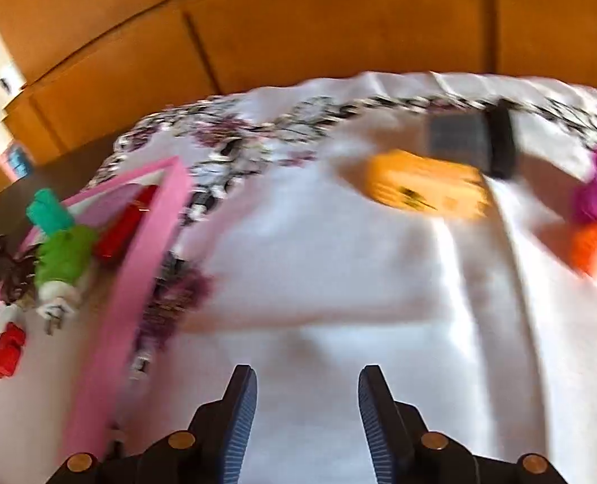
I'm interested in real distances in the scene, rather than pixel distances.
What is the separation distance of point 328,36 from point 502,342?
0.41 meters

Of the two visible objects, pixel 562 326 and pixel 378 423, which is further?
pixel 562 326

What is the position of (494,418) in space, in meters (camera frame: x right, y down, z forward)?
(0.079, 0.069, 0.110)

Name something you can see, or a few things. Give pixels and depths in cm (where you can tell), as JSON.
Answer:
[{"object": "red block", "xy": [7, 349]}, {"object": "orange-yellow block", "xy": [428, 182], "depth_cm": 18.4}, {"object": "white floral cloth", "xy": [371, 318], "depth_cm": 15.7}, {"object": "grey-black cylinder", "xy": [475, 137], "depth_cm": 18.5}, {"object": "pink-rimmed box", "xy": [134, 284], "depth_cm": 18.4}]

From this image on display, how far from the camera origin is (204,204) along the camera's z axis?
263mm

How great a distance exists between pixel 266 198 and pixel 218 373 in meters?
0.13

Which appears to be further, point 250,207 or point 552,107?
point 552,107

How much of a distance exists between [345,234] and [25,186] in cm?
70.7

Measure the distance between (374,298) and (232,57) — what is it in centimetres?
41.4

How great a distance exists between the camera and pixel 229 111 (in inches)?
14.91

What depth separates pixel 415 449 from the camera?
67mm

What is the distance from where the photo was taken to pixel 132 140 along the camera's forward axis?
419 mm

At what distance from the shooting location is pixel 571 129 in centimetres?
23.2

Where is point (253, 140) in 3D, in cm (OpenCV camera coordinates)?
(-4.1, -9.3, 30.4)

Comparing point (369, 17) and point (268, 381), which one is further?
point (369, 17)

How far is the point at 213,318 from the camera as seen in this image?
178 millimetres

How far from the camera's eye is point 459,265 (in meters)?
0.17

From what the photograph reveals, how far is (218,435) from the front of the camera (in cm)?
7.4
